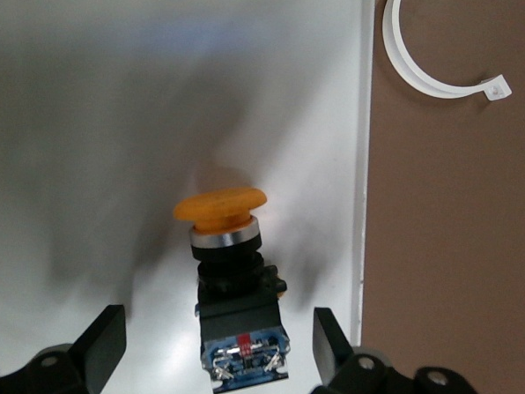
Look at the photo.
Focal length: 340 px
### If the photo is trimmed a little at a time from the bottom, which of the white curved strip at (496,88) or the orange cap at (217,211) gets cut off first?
The orange cap

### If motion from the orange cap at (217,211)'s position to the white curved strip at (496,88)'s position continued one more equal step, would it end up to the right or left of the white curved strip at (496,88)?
Right

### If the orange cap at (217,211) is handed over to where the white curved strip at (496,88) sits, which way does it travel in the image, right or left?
Right

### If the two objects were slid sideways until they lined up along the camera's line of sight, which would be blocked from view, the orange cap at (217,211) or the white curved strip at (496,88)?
The white curved strip

